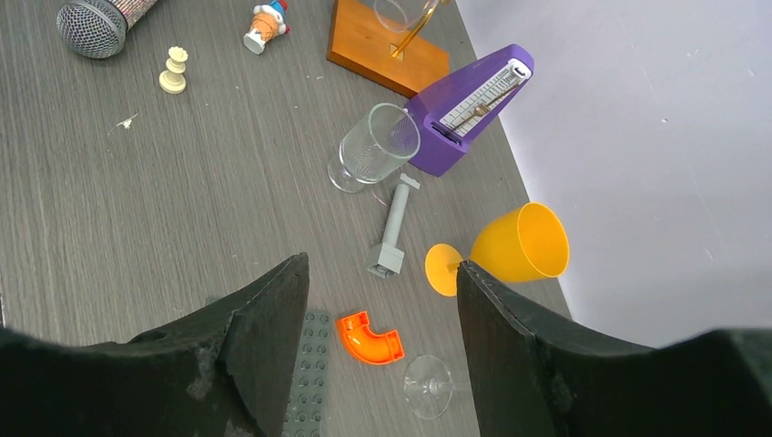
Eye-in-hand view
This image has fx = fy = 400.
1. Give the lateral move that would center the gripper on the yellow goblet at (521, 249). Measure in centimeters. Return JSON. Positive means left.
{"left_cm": -13.7}
